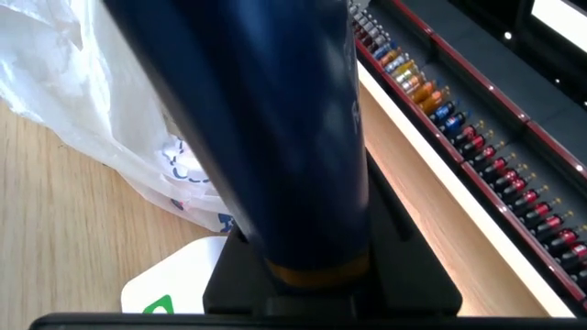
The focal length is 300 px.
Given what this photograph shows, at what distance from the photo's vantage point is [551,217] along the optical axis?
1.648 metres

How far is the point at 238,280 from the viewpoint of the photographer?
70mm

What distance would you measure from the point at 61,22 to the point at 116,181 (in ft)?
0.311

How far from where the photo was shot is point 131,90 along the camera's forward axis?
0.203 m

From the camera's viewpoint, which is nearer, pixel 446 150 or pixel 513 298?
pixel 513 298

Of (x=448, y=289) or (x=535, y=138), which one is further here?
(x=535, y=138)

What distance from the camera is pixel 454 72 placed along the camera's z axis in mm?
2249

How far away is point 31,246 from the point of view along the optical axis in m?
0.131

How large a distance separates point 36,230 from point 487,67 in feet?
8.880

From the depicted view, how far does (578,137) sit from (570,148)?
3.54 inches

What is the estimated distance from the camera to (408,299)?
63mm

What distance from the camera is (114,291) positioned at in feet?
0.470

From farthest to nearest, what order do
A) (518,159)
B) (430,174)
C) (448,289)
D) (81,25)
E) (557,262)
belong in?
(518,159) → (557,262) → (430,174) → (81,25) → (448,289)

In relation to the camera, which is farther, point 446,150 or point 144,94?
point 446,150

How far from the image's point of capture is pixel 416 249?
74mm

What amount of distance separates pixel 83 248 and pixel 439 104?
249.7cm

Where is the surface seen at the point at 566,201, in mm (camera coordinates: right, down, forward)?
(1590, 192, 1686)

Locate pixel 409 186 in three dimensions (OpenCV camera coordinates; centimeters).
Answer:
(21.5, 3.4, 52.9)

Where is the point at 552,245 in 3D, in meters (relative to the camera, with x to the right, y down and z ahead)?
(1.433, 0.421, 1.600)

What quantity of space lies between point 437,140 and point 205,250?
226.4 centimetres

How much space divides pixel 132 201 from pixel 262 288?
14.3 centimetres

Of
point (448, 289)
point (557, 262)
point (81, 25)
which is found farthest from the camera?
point (557, 262)

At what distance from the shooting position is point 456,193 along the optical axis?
418 mm
